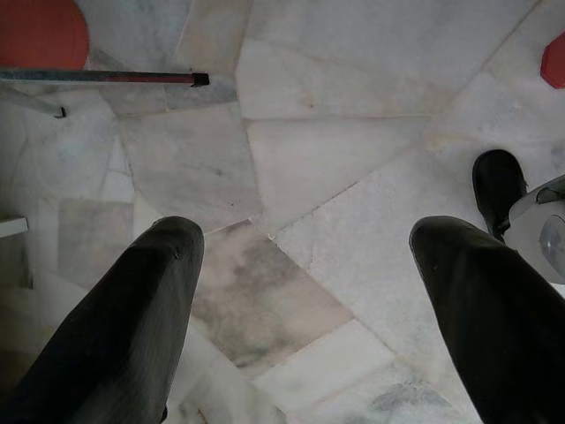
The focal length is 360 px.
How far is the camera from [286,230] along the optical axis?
2.327 ft

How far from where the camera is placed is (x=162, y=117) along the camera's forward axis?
2.484 feet

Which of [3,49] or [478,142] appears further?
[3,49]

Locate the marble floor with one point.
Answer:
(353, 159)

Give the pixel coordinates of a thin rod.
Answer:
(107, 77)

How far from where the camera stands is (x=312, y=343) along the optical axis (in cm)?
73.6

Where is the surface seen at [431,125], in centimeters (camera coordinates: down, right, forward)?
(-14.1, 24.6, 58.9)

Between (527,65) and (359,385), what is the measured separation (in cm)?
64.6

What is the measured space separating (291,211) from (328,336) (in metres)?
0.270

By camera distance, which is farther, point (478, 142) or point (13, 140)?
point (13, 140)

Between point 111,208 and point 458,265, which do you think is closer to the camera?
point 458,265

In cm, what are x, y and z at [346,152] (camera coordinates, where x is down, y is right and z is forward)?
(-10.5, 11.3, 64.2)

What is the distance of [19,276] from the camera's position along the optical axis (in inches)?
41.22

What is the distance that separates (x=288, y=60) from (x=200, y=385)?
0.775m

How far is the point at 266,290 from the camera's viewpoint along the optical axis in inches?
29.52

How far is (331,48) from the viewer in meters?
0.614

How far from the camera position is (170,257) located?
0.245ft

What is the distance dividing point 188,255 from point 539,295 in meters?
0.072

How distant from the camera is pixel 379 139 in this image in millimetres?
620
